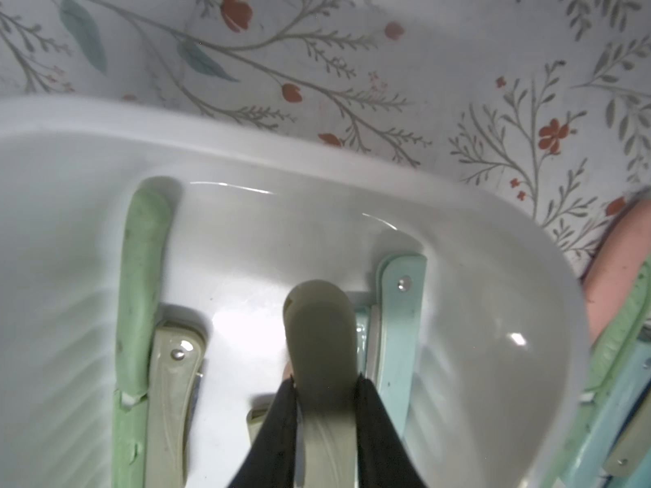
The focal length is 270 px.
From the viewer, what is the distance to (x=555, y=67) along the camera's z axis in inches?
4.22

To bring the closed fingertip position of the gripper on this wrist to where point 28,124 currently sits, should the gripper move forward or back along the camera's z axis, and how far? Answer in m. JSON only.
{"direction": "back", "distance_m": 0.048}

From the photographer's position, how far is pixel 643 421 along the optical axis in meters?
0.150

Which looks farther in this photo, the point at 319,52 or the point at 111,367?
the point at 111,367

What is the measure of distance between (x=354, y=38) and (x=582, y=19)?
0.089 m

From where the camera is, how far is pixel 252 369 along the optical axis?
0.444 ft

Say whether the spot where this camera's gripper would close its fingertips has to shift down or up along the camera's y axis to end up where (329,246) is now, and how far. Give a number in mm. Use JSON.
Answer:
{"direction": "up", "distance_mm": 48}

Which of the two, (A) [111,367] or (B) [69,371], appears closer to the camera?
(B) [69,371]

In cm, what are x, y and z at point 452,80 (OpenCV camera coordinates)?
(5.0, -6.1, 10.7)

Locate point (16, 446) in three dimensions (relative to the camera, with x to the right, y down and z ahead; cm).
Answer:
(-10.0, 6.1, 9.1)

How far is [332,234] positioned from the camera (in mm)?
121

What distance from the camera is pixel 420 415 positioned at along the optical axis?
13.0 centimetres

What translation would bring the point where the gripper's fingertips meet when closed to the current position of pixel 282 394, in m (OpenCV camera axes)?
(-0.015, -0.006, -0.011)

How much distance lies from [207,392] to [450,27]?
183 mm

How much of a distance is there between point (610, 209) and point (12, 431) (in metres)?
0.244

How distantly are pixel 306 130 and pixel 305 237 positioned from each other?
0.135ft

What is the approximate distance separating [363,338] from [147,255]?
0.095 metres

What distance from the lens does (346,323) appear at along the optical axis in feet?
0.276

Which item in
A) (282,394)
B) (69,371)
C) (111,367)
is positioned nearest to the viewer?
(282,394)

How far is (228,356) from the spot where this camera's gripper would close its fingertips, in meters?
0.061

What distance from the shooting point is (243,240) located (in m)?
0.118

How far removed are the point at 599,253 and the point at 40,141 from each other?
0.203 meters

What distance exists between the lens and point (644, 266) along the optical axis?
0.423ft

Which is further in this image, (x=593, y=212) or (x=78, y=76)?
(x=593, y=212)

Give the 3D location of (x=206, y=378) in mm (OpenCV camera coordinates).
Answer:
(-57, 61, 135)

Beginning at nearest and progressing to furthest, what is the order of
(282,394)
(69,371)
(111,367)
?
(282,394)
(69,371)
(111,367)

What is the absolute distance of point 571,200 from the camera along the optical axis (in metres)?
0.123
